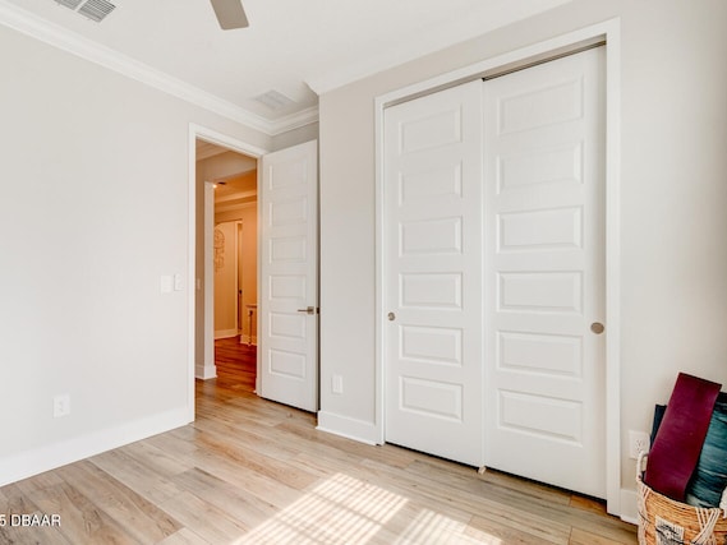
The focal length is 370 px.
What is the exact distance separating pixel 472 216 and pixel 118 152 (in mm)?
2453

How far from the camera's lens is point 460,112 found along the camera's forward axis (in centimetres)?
232

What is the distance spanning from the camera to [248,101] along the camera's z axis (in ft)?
10.7

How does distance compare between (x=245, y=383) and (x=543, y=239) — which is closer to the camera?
(x=543, y=239)

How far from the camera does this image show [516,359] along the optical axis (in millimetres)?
2134

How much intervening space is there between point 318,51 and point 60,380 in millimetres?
2704

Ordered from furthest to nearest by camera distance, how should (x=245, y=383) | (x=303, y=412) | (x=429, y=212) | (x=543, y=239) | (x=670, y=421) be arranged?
(x=245, y=383)
(x=303, y=412)
(x=429, y=212)
(x=543, y=239)
(x=670, y=421)

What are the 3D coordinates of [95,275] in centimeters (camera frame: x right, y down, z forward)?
(-178, 2, 251)

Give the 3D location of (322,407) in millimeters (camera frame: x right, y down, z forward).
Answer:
(-320, 1061, 2934)

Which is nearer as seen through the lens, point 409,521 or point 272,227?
point 409,521

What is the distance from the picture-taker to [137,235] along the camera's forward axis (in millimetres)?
2733

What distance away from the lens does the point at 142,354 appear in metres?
2.76

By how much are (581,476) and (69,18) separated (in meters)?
3.88

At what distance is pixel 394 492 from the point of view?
6.67ft

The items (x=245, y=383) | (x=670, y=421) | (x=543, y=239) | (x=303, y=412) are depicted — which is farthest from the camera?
(x=245, y=383)

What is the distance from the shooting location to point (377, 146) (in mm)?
2638

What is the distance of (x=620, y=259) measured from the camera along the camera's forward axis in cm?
180

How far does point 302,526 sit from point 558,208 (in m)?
2.05

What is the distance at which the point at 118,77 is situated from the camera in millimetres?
2648

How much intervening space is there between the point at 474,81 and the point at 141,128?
2.36 m

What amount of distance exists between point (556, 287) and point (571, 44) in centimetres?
127

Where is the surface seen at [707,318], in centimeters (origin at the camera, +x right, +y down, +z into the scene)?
(151, 20, 163)
